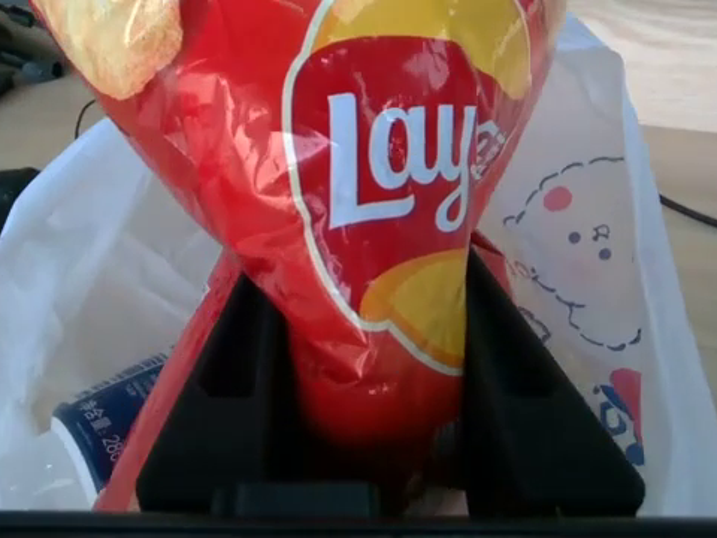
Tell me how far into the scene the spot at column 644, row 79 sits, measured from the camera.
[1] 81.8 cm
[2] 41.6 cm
2
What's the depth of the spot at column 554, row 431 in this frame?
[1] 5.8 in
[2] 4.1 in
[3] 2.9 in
3
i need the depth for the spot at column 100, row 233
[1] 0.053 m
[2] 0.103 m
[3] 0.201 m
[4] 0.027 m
3
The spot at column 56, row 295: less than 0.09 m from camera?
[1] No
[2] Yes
1
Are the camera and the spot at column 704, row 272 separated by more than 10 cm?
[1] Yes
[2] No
1
